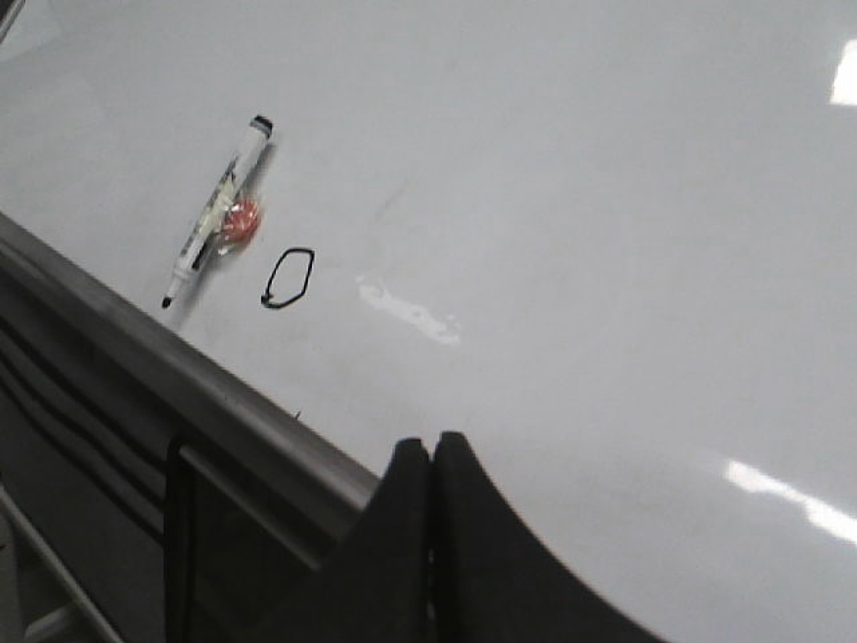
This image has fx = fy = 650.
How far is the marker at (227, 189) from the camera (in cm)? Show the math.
Actual size ~ 14.2 cm
Opposite edges: (166, 307), (265, 118)
Size in pixels = sqrt((265 - 166)**2 + (307 - 118)**2) = 213 px
Distance from the camera = focal length * actual size / size in pixels = 650 * 14.2 / 213 = 43.3 cm
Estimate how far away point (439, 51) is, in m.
0.409
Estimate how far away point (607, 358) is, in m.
0.306
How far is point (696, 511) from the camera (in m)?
0.270
